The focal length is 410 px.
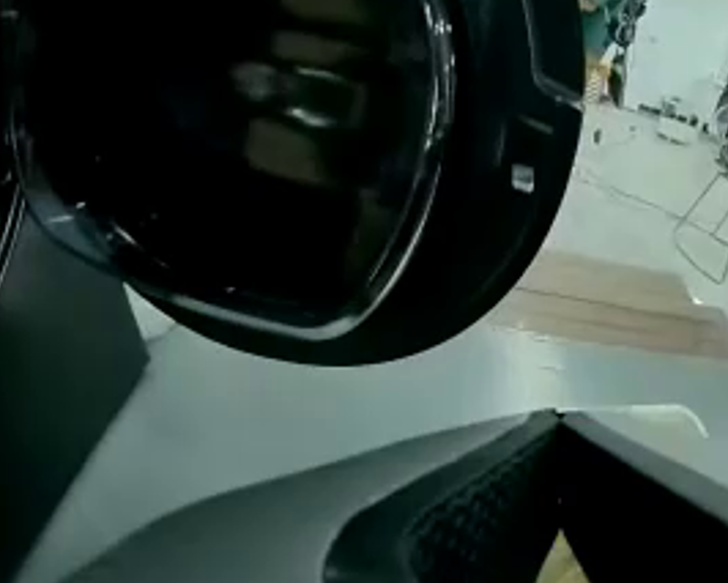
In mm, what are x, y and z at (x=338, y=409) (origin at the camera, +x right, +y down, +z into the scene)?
(-44, 180, 679)

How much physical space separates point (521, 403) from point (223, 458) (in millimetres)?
456

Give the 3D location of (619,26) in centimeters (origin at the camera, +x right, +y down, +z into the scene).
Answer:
(154.3, -175.0, 197.2)

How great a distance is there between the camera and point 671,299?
101.1cm

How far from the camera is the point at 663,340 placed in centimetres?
88.4

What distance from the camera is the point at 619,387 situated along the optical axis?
0.664 m

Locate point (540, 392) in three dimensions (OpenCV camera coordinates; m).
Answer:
(0.289, 0.185, 0.675)

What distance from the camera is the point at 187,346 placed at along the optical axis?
30.15 inches

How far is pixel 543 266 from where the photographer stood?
1.156 m

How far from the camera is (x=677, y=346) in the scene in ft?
2.830

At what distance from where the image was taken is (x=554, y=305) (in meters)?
1.005

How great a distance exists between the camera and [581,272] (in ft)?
3.728

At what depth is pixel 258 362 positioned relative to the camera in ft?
2.444

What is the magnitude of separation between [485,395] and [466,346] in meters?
0.117
